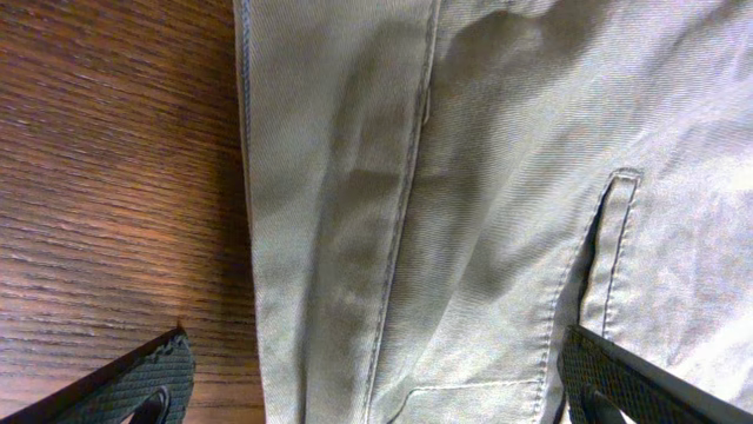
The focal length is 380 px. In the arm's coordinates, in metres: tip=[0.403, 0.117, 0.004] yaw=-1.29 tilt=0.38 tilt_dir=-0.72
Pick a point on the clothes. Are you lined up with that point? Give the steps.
Clothes: at (472, 201)
Where the gripper would land: (361, 324)
Gap right in the picture ≈ 0.034 m
Gap up in the picture ≈ 0.032 m
Picture right, in the arm's axes = (cos(yaw), sin(yaw)) = (cos(-1.29), sin(-1.29)) = (0.277, -0.961)
Picture up, in the arm's axes = (-sin(yaw), cos(yaw)) = (0.961, 0.277)
Move = gap right × picture right + gap up × picture up = 0.034 × (0.277, -0.961) + 0.032 × (0.961, 0.277) = (0.040, -0.024) m
Target = tip + move = (0.403, 0.117) + (0.040, -0.024) = (0.443, 0.093) m
Distance to move = √(0.040² + (-0.024)²) = 0.047 m
Lined up (within 0.02 m)? 0.047 ≥ 0.02, so no
